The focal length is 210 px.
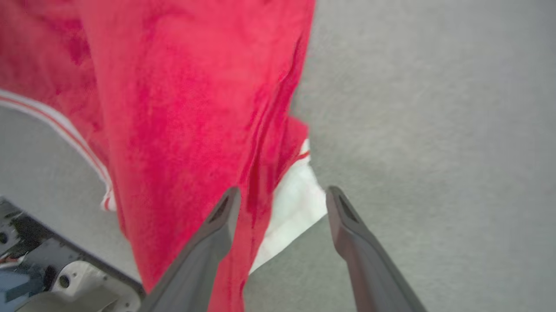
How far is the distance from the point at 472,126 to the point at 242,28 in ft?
0.737

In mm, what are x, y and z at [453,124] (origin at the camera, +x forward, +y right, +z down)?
(191, 162, -29)

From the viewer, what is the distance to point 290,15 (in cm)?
18.0

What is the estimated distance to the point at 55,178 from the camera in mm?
194

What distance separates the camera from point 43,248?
194mm

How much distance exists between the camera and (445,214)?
18.5cm

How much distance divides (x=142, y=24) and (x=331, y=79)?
0.160 m

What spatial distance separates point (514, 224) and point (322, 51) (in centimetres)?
23.9

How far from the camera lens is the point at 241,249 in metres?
0.171

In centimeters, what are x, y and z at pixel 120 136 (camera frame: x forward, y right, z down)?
(15.9, -11.8, -1.5)

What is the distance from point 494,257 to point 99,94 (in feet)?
1.195

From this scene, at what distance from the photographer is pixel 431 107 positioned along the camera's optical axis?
19.1 cm

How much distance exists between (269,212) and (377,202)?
9.5cm

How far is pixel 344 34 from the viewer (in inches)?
7.71

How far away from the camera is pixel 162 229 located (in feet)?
0.532

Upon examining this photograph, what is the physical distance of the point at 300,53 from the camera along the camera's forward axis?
0.182 metres

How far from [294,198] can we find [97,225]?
184 millimetres

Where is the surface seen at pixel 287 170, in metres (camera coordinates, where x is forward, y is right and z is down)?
(0.175, 0.009, 0.012)
